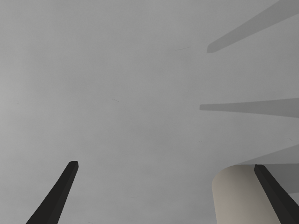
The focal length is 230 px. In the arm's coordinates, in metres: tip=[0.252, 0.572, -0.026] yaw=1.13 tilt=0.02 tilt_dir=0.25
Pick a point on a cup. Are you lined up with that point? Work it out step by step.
Cup: pixel (241, 198)
Where the gripper would land: (160, 106)
Gap right in the picture ≈ 0.066 m
Gap up in the picture ≈ -0.061 m
Picture right, in the arm's axes = (cos(yaw), sin(yaw)) = (cos(1.13), sin(1.13)) = (0.427, 0.904)
Picture up, in the arm's axes = (-sin(yaw), cos(yaw)) = (-0.904, 0.427)
Move = gap right × picture right + gap up × picture up = 0.066 × (0.427, 0.904) + (-0.061) × (-0.904, 0.427) = (0.083, 0.034) m
Goal = tip + move = (0.252, 0.572) + (0.083, 0.034) = (0.335, 0.606) m
Length of the move = √(0.083² + 0.034²) = 0.090 m
Lined up (within 0.02 m)? 0.090 ≥ 0.02, so no
